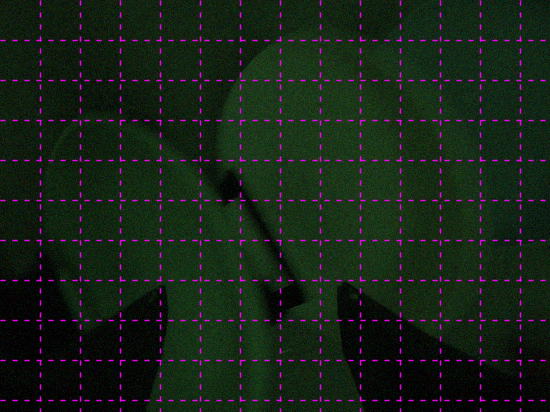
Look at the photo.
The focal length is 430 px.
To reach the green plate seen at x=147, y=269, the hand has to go left.
